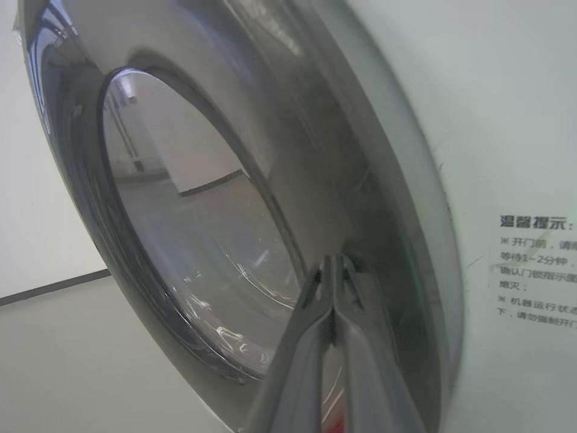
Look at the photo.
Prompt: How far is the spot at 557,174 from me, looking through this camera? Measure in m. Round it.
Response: 0.07 metres.

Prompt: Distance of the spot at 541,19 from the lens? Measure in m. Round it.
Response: About 0.07 metres from the camera.

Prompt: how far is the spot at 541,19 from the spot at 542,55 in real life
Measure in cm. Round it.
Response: Best guess: 1 centimetre.

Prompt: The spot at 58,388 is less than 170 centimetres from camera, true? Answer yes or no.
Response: yes

